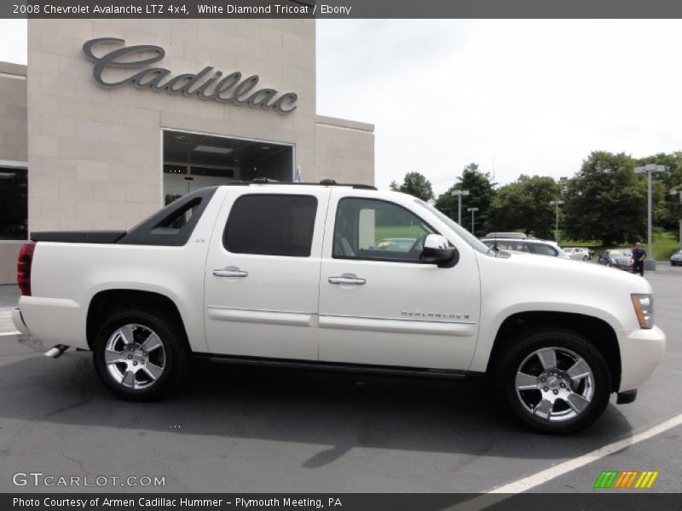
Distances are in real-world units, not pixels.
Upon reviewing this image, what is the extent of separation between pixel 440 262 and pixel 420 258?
166 mm

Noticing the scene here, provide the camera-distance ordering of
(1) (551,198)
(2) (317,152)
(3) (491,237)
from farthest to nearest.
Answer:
(1) (551,198) → (2) (317,152) → (3) (491,237)

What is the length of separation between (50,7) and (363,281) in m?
12.4

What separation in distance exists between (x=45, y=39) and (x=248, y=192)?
10.6 m

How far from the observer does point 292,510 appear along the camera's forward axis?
2750mm

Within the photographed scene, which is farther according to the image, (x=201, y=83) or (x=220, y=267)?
(x=201, y=83)

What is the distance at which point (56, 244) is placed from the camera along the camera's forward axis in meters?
4.38

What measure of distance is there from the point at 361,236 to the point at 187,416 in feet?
6.89

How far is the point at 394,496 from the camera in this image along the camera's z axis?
2877mm

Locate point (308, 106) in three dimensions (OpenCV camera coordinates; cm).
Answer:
(-106, -480, 1564)

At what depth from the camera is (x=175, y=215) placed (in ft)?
14.5

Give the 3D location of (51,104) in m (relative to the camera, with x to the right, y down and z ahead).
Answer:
(-7.01, -3.66, 11.73)

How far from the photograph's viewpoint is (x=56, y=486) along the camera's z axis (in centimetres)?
293

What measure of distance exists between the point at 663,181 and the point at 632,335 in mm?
86934

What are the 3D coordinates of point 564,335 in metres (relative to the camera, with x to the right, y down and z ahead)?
(1.72, 0.61, 3.72)

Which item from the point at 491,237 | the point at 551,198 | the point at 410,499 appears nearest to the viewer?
the point at 410,499

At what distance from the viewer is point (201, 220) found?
4281 mm

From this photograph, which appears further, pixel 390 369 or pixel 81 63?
pixel 81 63

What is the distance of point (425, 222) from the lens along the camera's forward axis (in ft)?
13.2

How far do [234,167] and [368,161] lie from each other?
540 centimetres

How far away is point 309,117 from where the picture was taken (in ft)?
51.5

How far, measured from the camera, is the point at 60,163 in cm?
1191

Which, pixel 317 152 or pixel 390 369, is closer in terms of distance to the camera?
pixel 390 369
